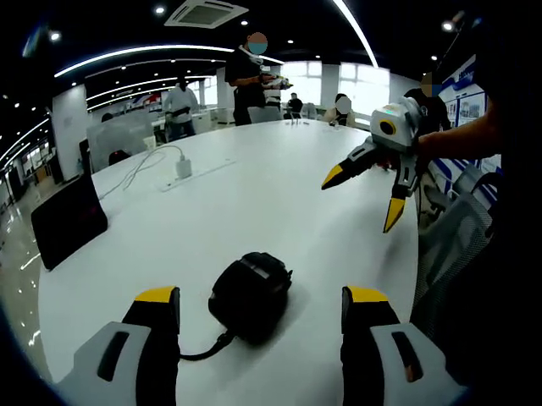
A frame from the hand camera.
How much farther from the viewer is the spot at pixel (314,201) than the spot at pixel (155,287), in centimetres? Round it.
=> about 19 cm
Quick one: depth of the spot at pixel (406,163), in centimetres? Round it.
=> about 20 cm
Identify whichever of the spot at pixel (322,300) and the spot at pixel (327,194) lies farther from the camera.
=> the spot at pixel (327,194)
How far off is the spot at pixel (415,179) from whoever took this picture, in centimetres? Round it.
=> about 19 cm
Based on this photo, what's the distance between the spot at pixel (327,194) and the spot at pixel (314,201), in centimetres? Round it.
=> about 5 cm
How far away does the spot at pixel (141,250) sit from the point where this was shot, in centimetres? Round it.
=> about 26 cm
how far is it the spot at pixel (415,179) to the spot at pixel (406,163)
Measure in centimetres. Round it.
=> about 3 cm
